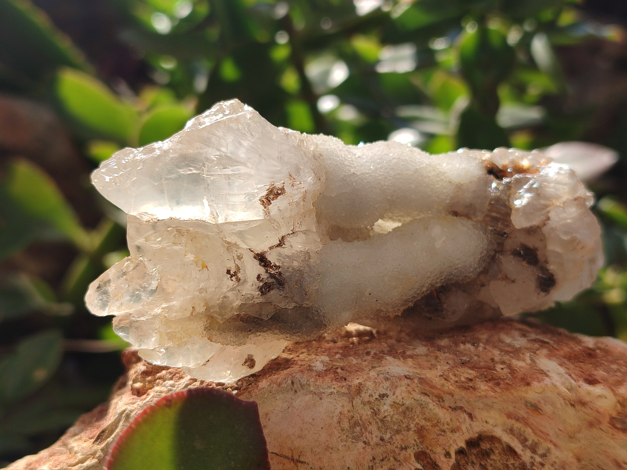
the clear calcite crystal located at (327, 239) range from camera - 6.2 inches
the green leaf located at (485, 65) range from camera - 9.6 inches
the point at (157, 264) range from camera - 5.7 inches
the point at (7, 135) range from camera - 12.5 inches
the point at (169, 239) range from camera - 5.7 inches
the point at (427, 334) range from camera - 6.6 inches
